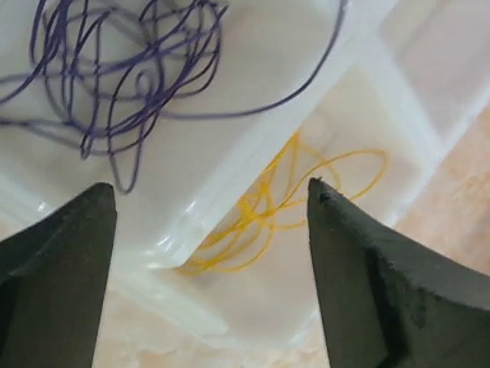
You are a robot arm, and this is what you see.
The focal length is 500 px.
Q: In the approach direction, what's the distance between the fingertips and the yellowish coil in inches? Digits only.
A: 3
